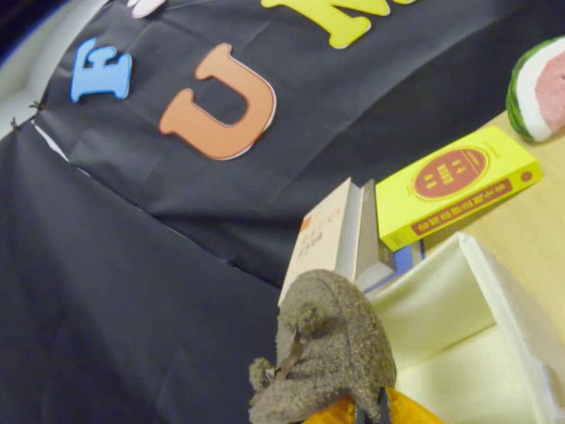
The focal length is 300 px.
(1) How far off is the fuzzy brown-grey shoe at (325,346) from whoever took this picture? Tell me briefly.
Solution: Measured from the camera, the fuzzy brown-grey shoe at (325,346) is 0.136 m away.
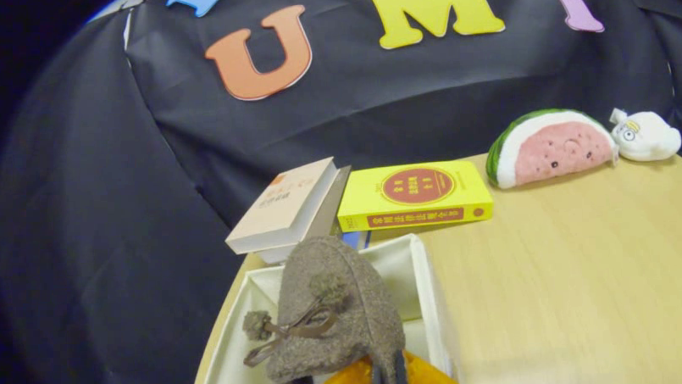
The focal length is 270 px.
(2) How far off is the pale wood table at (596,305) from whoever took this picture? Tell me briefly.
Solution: Measured from the camera, the pale wood table at (596,305) is 0.176 m away.
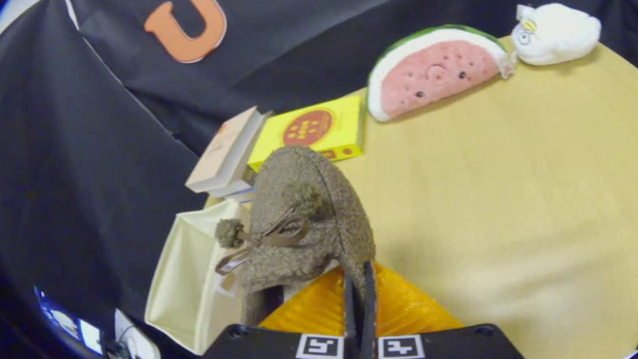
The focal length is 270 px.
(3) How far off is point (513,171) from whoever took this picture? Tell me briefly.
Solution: Measured from the camera, point (513,171) is 0.293 m away.
